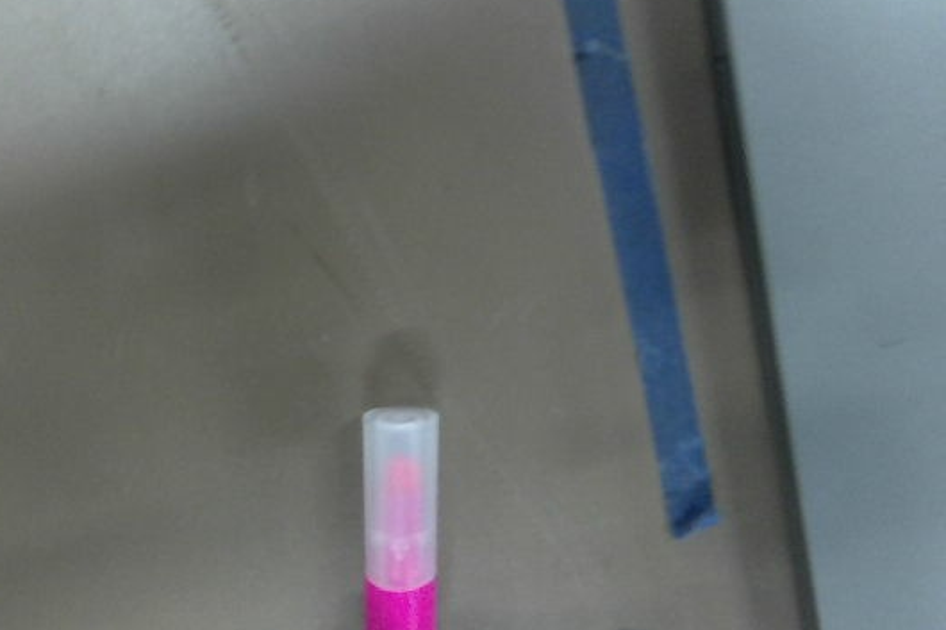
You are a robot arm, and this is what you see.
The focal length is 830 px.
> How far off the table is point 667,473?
0.000 metres
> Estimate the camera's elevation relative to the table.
0.180 metres
